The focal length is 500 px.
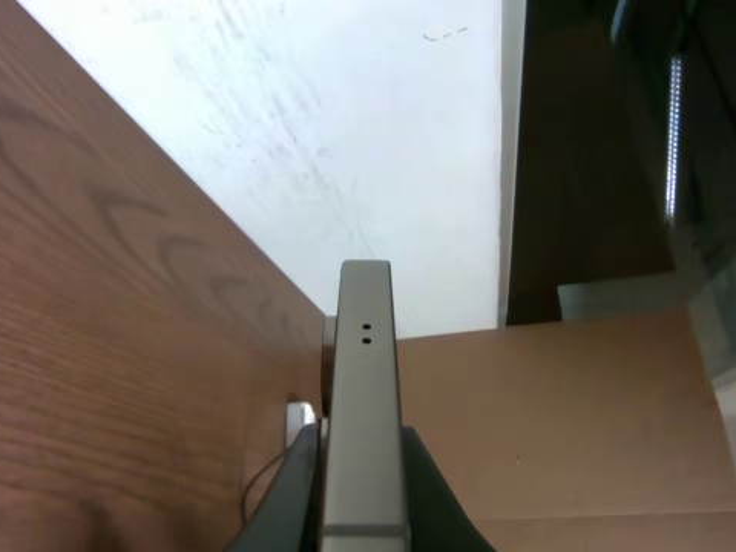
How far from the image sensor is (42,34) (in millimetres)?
389

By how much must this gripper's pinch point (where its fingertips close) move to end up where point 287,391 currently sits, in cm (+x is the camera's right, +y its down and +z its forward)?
(-13.0, 15.3, 71.2)

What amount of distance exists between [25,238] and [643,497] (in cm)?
110.0

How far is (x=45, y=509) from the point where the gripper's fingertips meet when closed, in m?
0.358

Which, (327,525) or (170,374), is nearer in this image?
(327,525)

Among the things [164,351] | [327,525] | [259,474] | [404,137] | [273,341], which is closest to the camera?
[327,525]

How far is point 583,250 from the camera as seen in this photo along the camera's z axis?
118.4 centimetres

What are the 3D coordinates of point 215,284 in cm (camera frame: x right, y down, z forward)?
(-18.8, 1.1, 61.7)

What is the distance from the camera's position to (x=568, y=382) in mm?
1093

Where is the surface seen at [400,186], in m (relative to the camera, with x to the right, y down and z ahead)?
(0.041, -0.112, 0.622)

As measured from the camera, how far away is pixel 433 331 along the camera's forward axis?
4.002 feet

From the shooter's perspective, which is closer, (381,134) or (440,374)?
(381,134)

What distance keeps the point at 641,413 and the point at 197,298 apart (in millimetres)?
927

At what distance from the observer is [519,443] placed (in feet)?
3.515

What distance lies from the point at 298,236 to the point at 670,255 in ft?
2.928

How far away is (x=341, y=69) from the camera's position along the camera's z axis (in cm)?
44.5

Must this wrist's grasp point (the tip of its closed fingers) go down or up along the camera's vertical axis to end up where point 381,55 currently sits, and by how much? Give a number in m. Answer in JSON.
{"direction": "up", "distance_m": 0.225}

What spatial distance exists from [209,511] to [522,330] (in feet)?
2.736

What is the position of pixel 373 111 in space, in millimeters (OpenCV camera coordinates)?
(5, -164, 495)

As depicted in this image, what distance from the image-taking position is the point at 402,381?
1.204m

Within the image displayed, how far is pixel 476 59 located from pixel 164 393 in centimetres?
43.1

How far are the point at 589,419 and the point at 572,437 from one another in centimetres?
5.4

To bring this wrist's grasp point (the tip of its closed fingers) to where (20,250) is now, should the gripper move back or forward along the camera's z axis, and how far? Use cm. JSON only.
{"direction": "forward", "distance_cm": 25.2}

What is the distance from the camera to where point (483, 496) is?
1048 mm

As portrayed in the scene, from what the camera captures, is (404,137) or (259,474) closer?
(404,137)

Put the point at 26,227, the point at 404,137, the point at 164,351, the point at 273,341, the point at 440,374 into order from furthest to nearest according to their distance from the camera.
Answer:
the point at 440,374 → the point at 273,341 → the point at 404,137 → the point at 164,351 → the point at 26,227

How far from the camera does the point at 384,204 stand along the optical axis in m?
0.660
